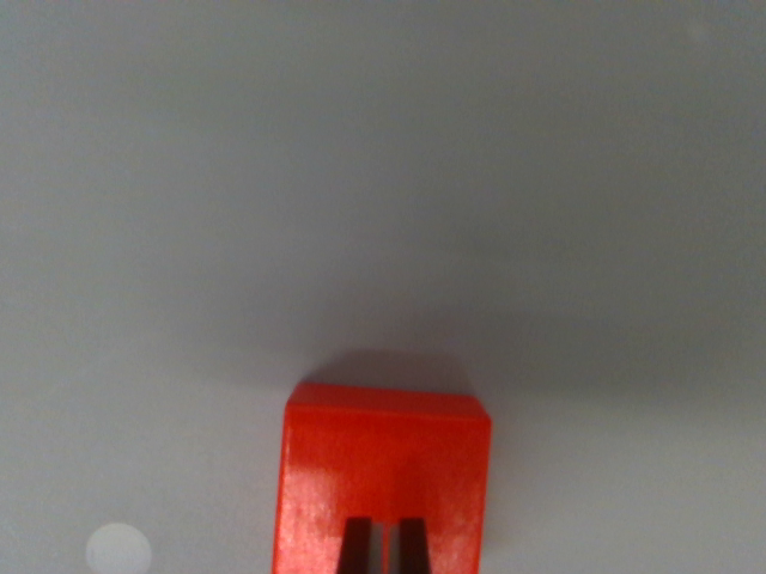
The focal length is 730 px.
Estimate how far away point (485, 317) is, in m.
0.173
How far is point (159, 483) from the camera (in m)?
0.176
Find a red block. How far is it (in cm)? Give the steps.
Location: (389, 457)
Edges: (280, 477), (484, 493)
Size in the image = √((484 - 280)² + (493 - 477)²) = 205 px
True size ≈ 4.3 cm
Depth = focal length × true size / size in the image = 730 × 4.3 / 205 = 15.3 cm
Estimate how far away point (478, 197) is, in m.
0.170
